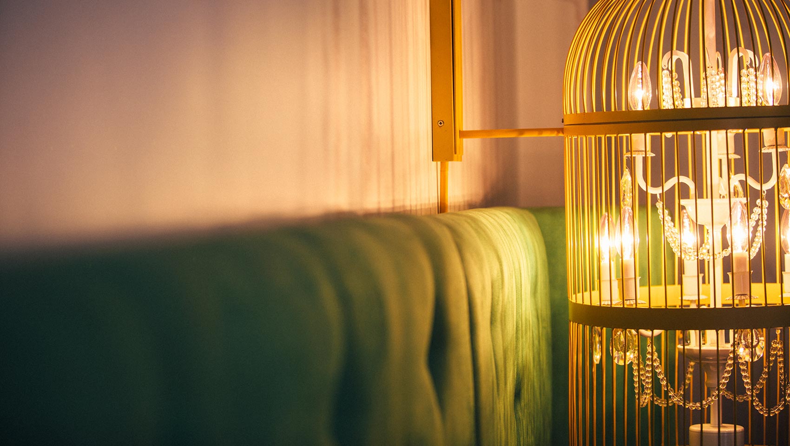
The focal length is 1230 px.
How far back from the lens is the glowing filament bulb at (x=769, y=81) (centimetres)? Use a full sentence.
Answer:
Seen from the camera, the glowing filament bulb at (x=769, y=81) lies at a depth of 205.6 cm.
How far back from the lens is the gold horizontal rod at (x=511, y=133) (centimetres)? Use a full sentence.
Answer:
Seen from the camera, the gold horizontal rod at (x=511, y=133) lies at a depth of 235.0 cm.
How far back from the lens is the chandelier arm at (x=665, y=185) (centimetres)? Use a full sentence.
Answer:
Seen from the camera, the chandelier arm at (x=665, y=185) lies at a depth of 218.2 cm.
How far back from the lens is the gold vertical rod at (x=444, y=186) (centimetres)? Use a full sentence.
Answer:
Seen from the camera, the gold vertical rod at (x=444, y=186) lies at a depth of 234.7 cm.
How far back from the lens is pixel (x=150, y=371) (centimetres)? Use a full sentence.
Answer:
Seen from the camera, pixel (x=150, y=371) lies at a depth of 128.9 cm.
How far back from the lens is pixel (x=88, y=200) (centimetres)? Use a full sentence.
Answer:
Seen from the camera, pixel (x=88, y=200) lies at a depth of 132.6 cm.
